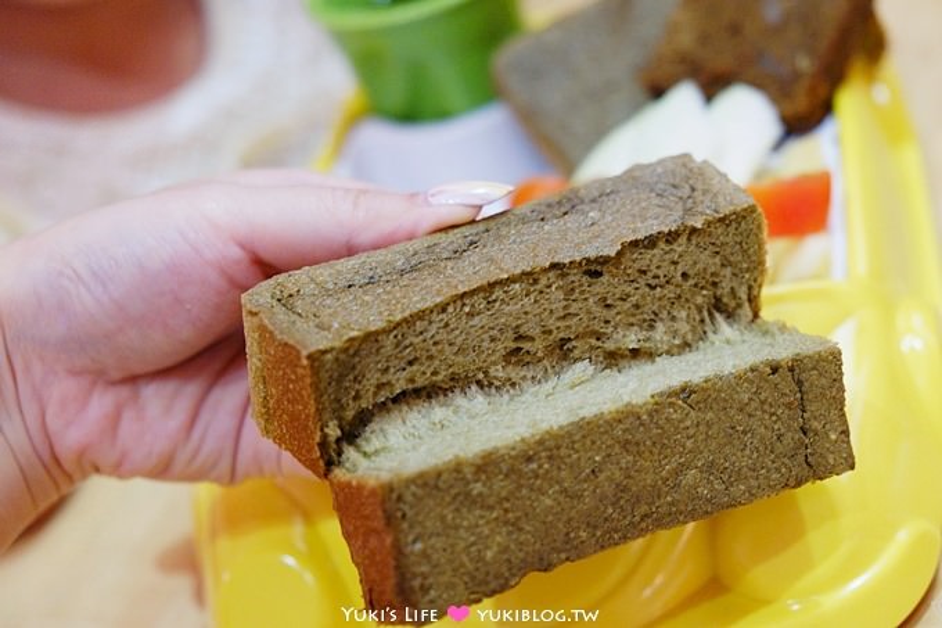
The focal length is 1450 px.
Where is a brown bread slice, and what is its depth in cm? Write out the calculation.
Location: (504, 302)
Edge pixels: (251, 377), (762, 223)
Apparent size = sqrt((762 - 251)^2 + (377 - 223)^2) = 534 px
Physical size: about 11.0 cm
Depth = focal length * physical size / apparent size = 1450 * 11.0 / 534 = 29.9 cm
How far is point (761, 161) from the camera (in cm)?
41.5
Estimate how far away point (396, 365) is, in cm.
29.0
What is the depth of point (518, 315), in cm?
29.7
